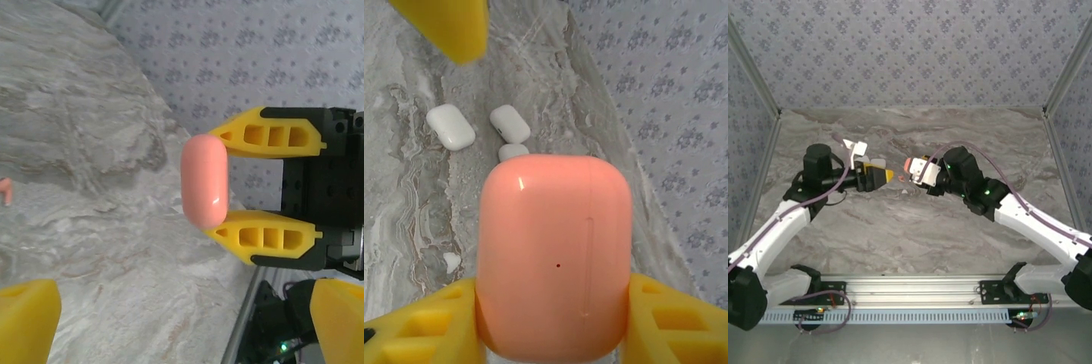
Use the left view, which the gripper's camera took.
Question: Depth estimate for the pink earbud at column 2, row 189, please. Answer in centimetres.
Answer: 33.1 cm

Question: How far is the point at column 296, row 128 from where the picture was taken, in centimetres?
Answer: 16.3 cm

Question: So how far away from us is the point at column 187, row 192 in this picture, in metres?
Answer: 0.133 m

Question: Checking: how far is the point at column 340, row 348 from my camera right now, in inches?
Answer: 3.1 in

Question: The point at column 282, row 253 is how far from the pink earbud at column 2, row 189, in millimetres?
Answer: 305 mm

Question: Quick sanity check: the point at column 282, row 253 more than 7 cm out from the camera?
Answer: Yes

